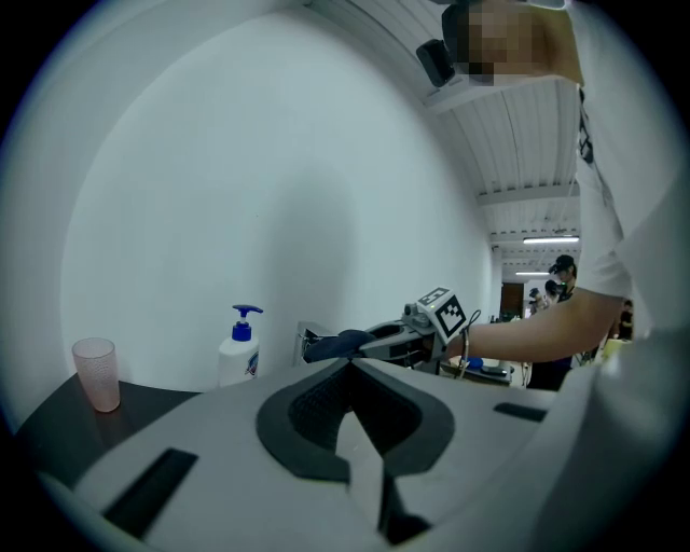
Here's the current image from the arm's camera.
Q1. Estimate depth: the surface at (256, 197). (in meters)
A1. I'd estimate 0.308 m.

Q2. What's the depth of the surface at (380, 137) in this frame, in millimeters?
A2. Maybe 562 mm.

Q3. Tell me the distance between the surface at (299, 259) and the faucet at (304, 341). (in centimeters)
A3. My estimate is 18.6 cm.

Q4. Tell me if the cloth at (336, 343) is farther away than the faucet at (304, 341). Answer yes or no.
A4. No.

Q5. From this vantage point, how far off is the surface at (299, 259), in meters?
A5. It's 0.375 m away.

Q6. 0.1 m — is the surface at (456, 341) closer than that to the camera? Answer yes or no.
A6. No.

